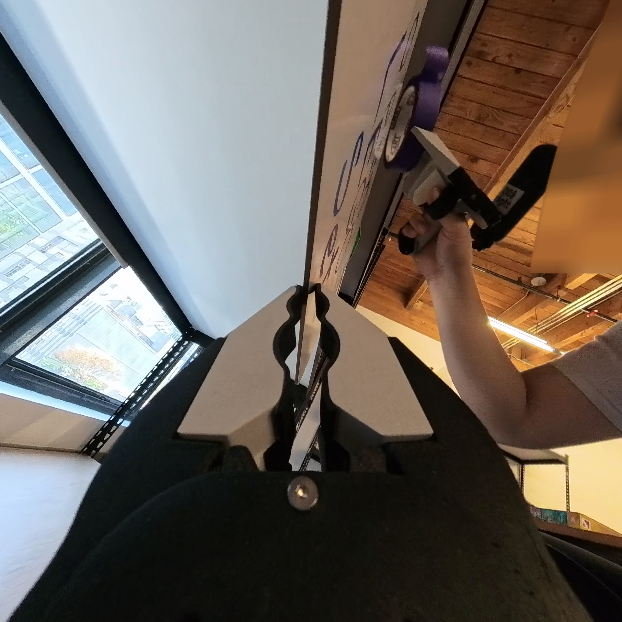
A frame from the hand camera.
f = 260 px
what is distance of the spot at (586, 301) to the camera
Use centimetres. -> 254.4 cm
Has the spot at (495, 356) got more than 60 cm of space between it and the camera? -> no
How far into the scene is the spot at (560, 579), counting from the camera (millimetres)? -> 42 mm
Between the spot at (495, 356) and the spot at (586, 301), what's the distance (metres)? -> 3.311 m
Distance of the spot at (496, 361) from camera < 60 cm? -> yes
